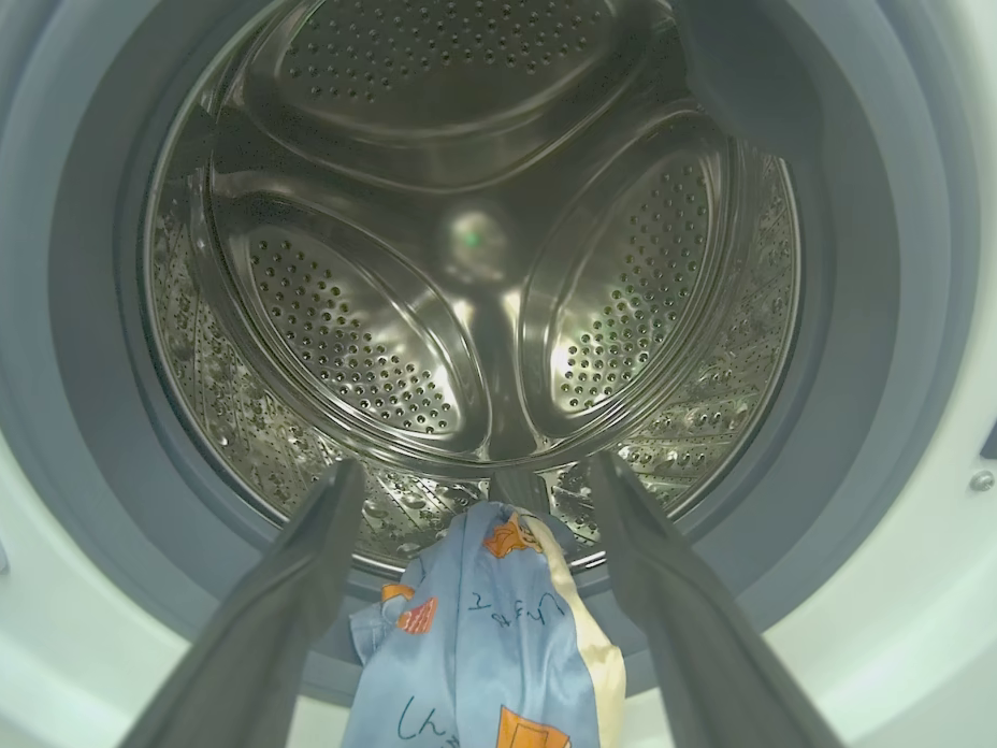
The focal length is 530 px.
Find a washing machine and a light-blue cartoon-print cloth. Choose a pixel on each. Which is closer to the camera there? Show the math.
Washing machine: pixel (236, 240), depth ≈ 49.7 cm
Light-blue cartoon-print cloth: pixel (489, 696), depth ≈ 22.6 cm
Depths: 22.6 < 49.7
Closer: light-blue cartoon-print cloth
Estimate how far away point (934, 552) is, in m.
0.219
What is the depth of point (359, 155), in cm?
46.6
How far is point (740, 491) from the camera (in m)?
0.260
